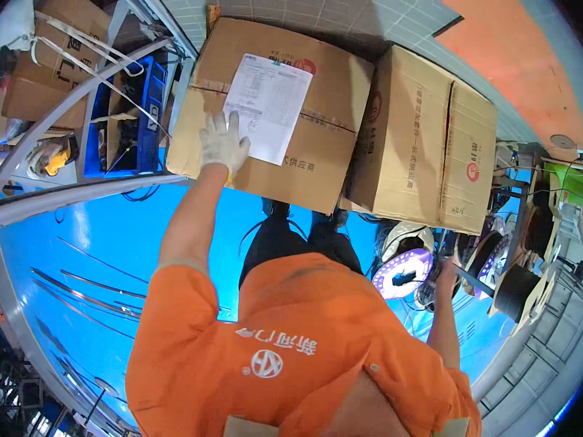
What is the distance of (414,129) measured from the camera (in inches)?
21.67

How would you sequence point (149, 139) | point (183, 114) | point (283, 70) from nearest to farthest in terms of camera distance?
point (283, 70)
point (183, 114)
point (149, 139)

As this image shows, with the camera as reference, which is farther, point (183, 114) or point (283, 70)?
point (183, 114)

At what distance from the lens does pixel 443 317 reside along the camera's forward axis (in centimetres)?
39.1

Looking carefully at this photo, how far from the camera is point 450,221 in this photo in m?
0.620

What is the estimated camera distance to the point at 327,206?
66.8 cm

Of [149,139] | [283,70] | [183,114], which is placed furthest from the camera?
[149,139]

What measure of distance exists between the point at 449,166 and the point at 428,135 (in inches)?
5.35

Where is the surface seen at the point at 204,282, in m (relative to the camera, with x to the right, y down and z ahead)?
(-0.106, 0.080, 0.255)

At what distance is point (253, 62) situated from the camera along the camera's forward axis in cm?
52.2

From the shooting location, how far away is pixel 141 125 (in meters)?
0.613

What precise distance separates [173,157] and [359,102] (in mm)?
578

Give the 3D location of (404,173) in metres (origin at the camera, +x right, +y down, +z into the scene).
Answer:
(0.323, -0.125, 0.573)

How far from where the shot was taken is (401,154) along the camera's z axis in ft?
1.829

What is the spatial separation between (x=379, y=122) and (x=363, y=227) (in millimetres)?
822

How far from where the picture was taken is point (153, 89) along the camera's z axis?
0.637 m

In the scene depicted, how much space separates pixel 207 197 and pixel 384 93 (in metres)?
0.547

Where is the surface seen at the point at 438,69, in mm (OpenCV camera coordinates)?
(484, -471, 479)

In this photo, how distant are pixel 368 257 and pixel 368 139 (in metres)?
0.907

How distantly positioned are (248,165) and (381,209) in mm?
390

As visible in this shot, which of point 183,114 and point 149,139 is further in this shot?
point 149,139

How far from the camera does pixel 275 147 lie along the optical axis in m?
0.605
